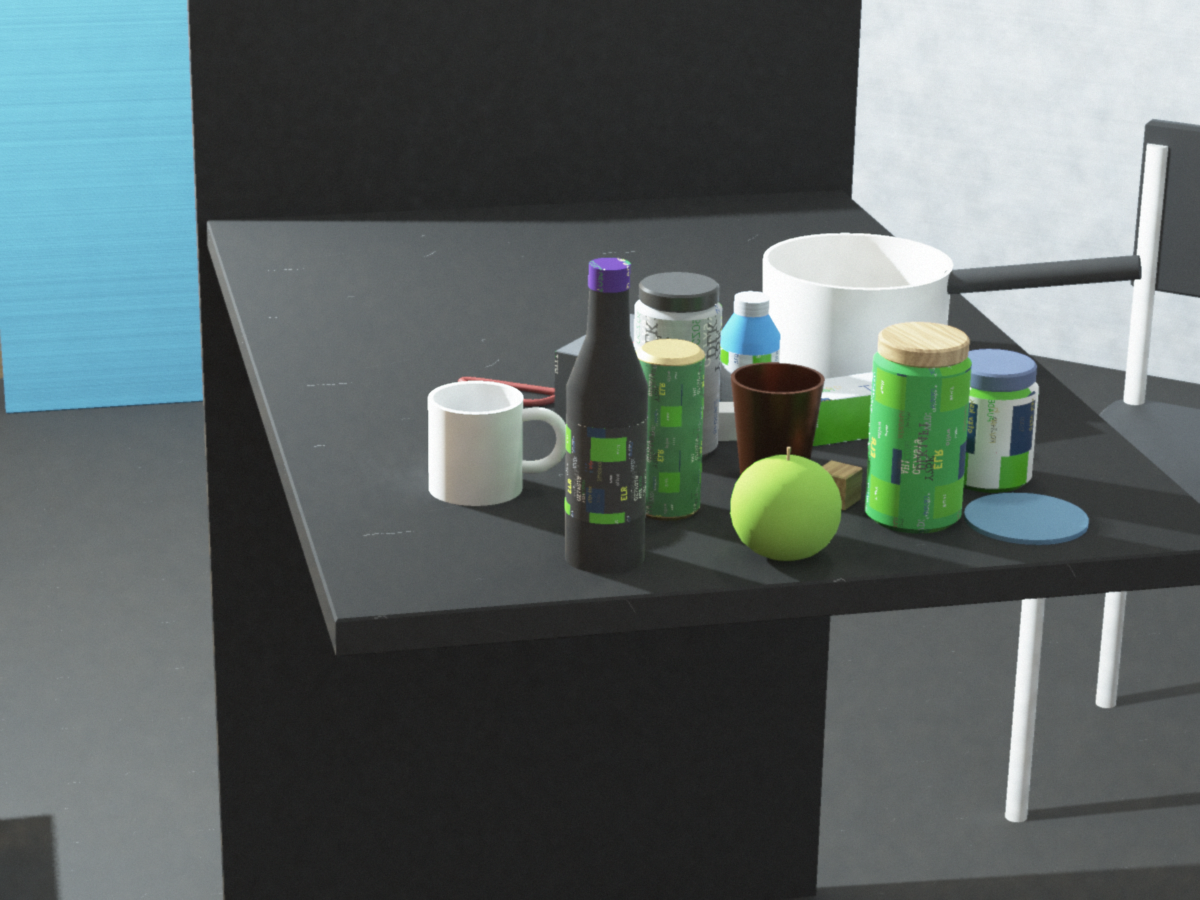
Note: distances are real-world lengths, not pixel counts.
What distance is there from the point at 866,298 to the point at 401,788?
41.74 inches

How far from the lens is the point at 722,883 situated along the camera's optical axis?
128.98 inches

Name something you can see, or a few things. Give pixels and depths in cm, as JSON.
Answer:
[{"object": "pot", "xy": [858, 315], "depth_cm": 234.3}, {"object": "coaster", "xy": [1026, 518], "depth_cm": 209.0}]

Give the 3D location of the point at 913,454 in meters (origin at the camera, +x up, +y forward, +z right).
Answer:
(-0.003, 2.039, 0.239)

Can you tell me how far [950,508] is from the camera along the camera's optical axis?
2065 millimetres

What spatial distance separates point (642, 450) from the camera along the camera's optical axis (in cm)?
196.9

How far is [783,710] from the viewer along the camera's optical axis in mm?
3208

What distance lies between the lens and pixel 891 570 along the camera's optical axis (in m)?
2.00

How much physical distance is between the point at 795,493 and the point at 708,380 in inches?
9.16

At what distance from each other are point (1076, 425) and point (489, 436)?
53.8 cm

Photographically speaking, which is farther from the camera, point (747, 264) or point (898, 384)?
point (747, 264)

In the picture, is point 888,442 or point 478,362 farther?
point 478,362

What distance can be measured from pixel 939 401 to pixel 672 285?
265 millimetres

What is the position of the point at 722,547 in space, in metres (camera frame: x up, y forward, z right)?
(-0.074, 2.037, 0.093)

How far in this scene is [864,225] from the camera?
2.85 metres

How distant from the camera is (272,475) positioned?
2.95m

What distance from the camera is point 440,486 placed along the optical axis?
6.933ft

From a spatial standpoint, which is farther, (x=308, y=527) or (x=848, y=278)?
(x=848, y=278)
